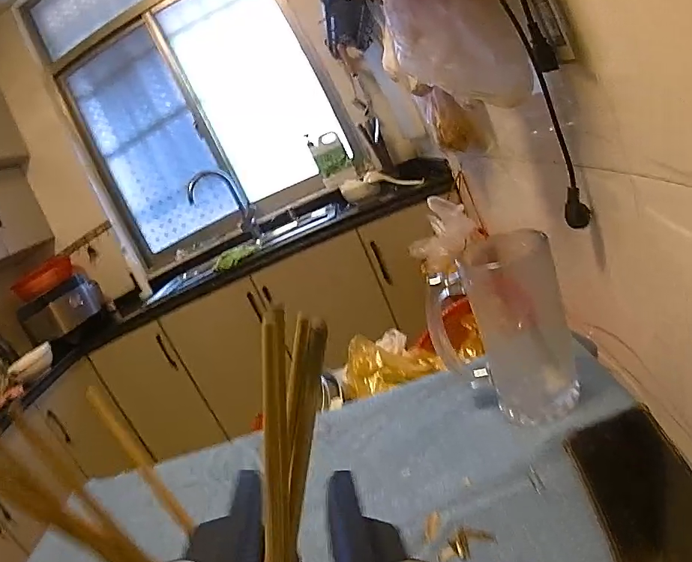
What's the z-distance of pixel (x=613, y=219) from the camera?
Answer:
I'd say 48.7 centimeters.
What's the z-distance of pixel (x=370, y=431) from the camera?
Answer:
I'd say 44.1 centimeters.
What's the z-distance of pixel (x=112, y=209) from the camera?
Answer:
I'd say 193.8 centimeters.
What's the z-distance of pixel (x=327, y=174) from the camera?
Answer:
I'd say 188.1 centimeters.
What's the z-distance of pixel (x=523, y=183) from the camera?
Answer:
I'd say 76.7 centimeters.
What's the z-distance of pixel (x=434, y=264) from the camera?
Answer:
I'd say 117.7 centimeters.
